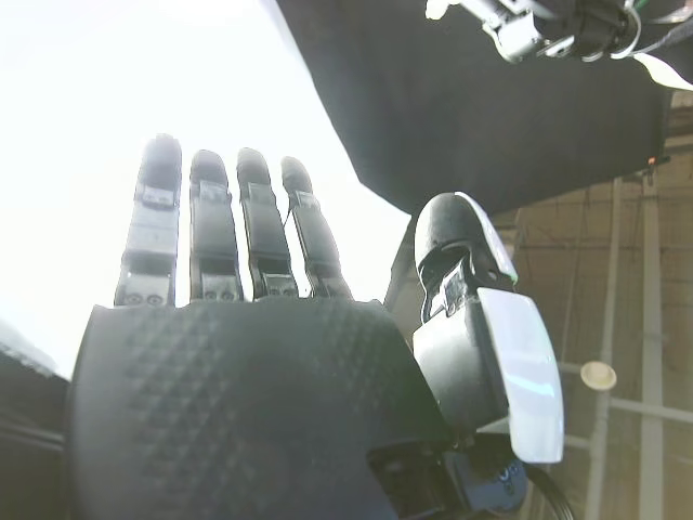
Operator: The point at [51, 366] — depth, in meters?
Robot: 0.360 meters, roughly.
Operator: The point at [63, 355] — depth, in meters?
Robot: 0.368 meters, roughly.
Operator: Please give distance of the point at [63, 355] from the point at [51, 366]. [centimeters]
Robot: Estimated: 1.5 centimeters.
